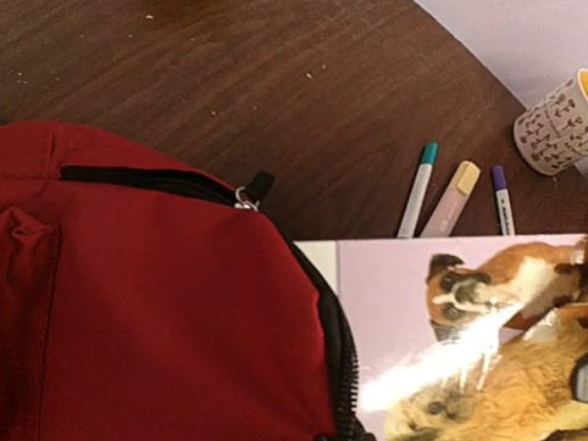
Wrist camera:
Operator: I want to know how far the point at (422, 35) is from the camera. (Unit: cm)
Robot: 47.0 cm
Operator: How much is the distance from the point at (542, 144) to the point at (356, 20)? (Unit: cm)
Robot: 26.2 cm
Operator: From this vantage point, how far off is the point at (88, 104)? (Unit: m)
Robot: 0.310 m
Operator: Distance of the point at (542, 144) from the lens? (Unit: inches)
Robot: 16.1 in
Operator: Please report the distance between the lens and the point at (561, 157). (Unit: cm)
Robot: 40.0 cm
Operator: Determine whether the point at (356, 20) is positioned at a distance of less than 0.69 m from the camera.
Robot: yes
